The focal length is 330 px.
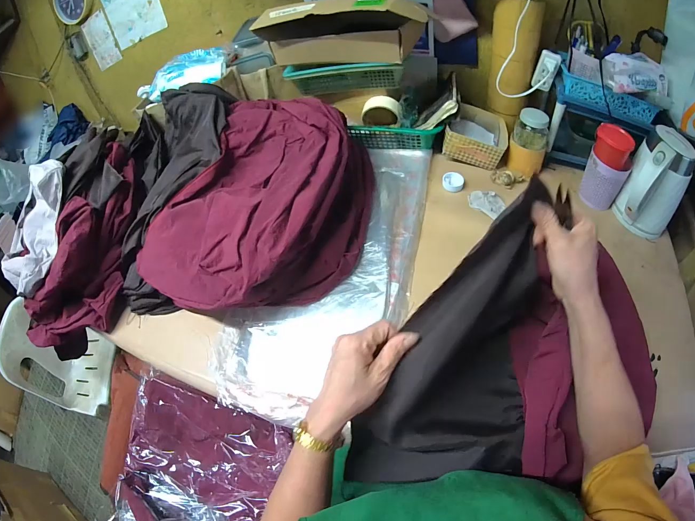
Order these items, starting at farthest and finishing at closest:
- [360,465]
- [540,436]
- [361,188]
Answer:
[361,188], [360,465], [540,436]

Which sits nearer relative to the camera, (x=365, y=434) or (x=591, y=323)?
(x=591, y=323)

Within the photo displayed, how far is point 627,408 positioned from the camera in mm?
224

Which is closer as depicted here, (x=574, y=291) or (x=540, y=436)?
(x=574, y=291)

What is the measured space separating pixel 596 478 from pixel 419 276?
15.38 inches

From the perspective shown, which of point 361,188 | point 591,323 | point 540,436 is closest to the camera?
point 591,323

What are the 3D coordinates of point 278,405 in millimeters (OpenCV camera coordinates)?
(-100, 201, 420)

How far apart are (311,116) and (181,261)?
1.053 feet

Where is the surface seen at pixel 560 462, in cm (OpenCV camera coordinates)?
(25.1, 24.4, 27.6)

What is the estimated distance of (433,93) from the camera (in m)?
0.686

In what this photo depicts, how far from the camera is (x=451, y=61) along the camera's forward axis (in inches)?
25.51

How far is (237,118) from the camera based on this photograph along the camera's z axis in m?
0.569

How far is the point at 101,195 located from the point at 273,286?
462mm

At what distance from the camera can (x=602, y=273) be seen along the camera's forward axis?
15.44 inches

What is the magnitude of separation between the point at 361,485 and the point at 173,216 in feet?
1.598

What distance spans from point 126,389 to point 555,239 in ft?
2.723

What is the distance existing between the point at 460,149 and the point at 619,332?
45.7 cm

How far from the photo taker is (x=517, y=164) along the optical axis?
1.923 ft

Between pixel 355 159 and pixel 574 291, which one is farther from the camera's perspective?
pixel 355 159

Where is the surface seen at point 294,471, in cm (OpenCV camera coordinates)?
(-6.4, 23.0, 30.3)

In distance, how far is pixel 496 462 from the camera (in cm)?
30.4

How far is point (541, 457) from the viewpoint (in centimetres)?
28.3

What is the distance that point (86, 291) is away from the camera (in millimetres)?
507
